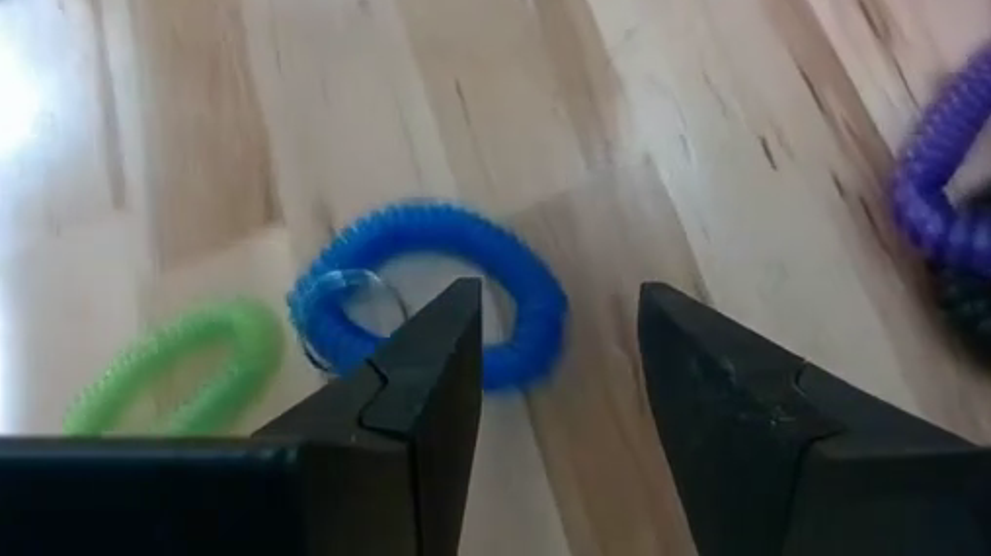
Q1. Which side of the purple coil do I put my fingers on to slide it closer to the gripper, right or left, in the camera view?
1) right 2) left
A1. 1)

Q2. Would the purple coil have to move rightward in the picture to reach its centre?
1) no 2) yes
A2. 1)

